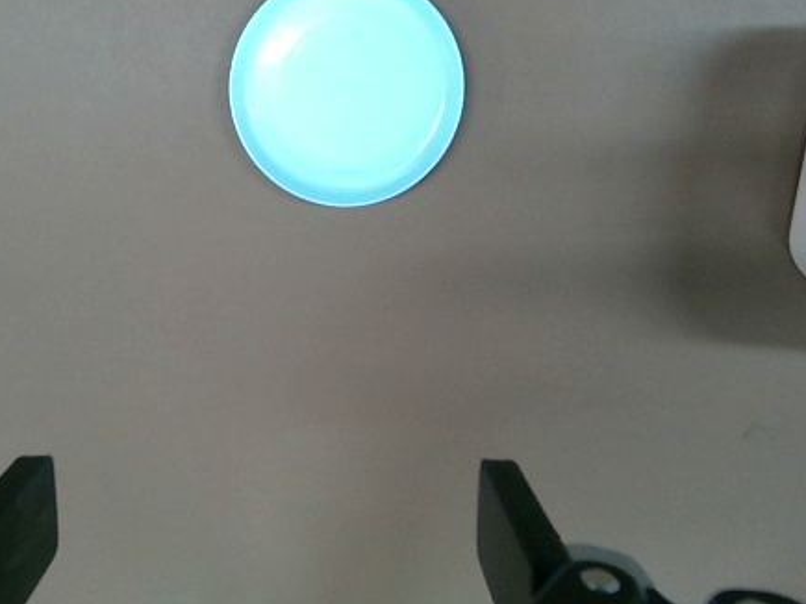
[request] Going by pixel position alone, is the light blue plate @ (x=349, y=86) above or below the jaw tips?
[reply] above
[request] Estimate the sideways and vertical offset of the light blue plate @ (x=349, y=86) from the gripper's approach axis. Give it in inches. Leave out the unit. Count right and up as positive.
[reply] (1.6, 5.5)
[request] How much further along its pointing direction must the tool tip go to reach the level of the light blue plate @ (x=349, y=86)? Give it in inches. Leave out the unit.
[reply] 16.6
